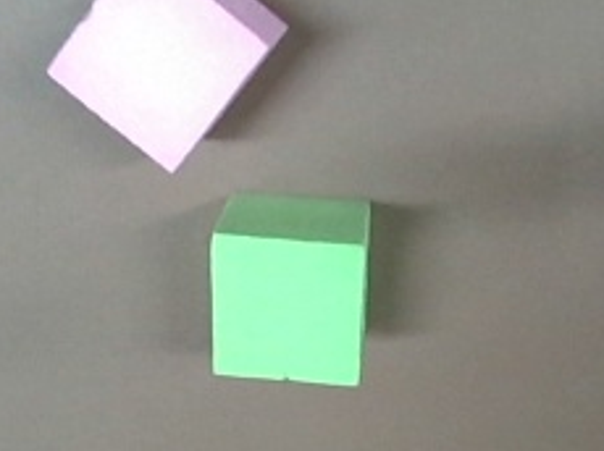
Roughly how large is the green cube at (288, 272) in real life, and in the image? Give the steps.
Actual size ≈ 7.7 cm
Edges: (283, 379), (292, 198)
Size in pixels = √((292 - 283)² + (379 - 198)²) = 181 px
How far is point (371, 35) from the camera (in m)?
0.420
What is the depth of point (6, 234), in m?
0.463
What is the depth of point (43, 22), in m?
0.430
